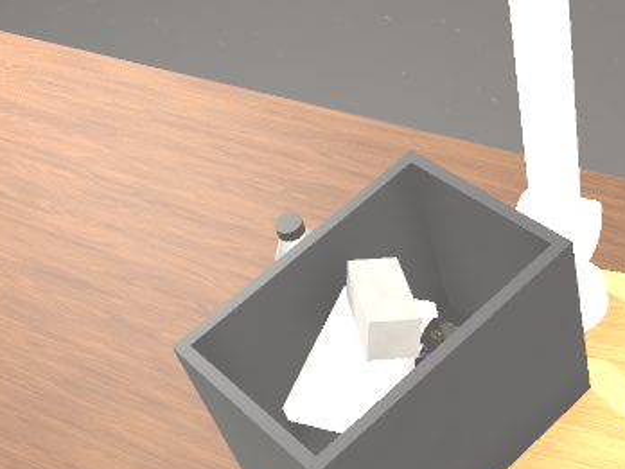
more distant: the spot at pixel (563, 245) or the spot at pixel (413, 265): The spot at pixel (413, 265)
distance from camera to the block at (383, 309): 97.8 centimetres
the block at (383, 309) to the spot at pixel (408, 135) straight line: 50.5 centimetres
distance the spot at pixel (563, 245) to the spot at pixel (22, 90): 102.5 centimetres
the spot at pixel (451, 279)–the spot at pixel (413, 265) distance: 5.0 centimetres
camera proximity the spot at pixel (302, 318) vs the spot at pixel (22, 90): The spot at pixel (302, 318)
the spot at pixel (255, 272) to the spot at pixel (302, 318) dist: 27.1 centimetres
